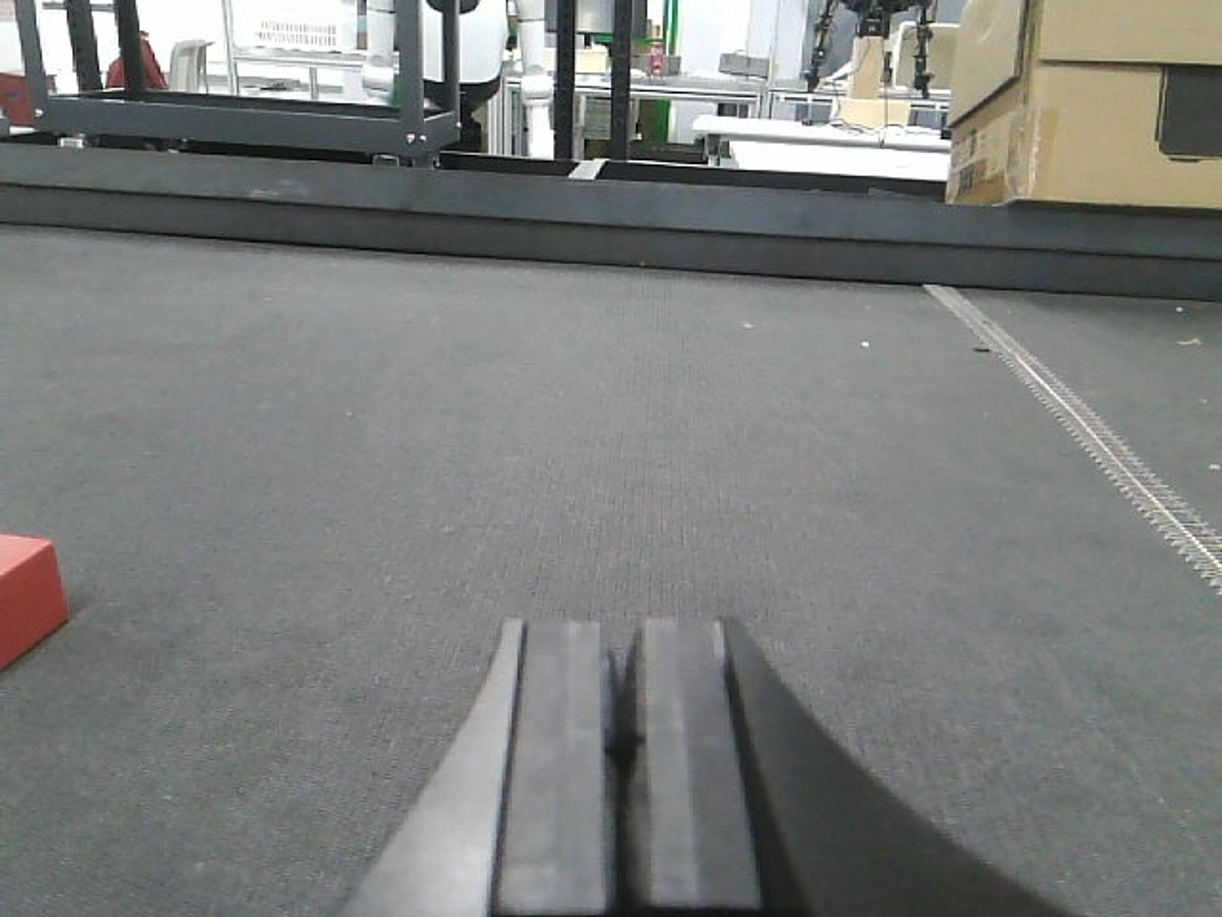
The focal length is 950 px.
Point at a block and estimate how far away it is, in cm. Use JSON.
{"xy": [23, 591], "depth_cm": 33.2}
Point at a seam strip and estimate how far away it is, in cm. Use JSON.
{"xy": [1089, 430], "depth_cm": 58.6}
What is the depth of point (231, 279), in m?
0.811
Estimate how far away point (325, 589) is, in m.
0.384
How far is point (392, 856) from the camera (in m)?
0.080
